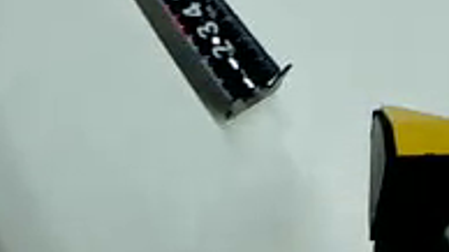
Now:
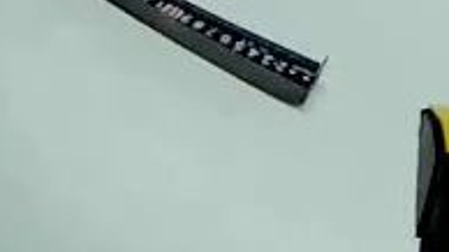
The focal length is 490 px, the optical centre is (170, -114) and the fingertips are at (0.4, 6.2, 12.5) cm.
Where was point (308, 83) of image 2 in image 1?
[249, 91]
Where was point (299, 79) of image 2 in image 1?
[237, 82]
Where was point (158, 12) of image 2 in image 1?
out of view
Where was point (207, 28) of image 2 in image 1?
out of view
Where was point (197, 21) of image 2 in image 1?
out of view
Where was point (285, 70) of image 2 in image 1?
[225, 57]
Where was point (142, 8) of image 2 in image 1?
out of view
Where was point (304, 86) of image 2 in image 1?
[239, 96]
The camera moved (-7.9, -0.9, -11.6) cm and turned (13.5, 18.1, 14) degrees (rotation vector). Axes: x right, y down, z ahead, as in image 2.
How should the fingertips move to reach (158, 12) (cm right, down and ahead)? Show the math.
Match in image 1: out of view, so can't triangulate
Depth by eye: about 30.3 cm
Right of the camera: about -0.7 cm
Down from the camera: about 8.0 cm
From the fingertips = (right, down, depth) - fingertips = (-0.7, 8.0, 30.3) - (0.4, 6.2, 12.5) = (-1.1, 1.8, 17.8) cm
Between the fingers? no
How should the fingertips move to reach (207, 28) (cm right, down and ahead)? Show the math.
Match in image 1: out of view, so can't triangulate
Depth by eye: about 29.6 cm
Right of the camera: about 2.3 cm
Down from the camera: about 8.9 cm
From the fingertips = (right, down, depth) - fingertips = (2.3, 8.9, 29.6) - (0.4, 6.2, 12.5) = (1.9, 2.7, 17.1) cm
Between the fingers? no
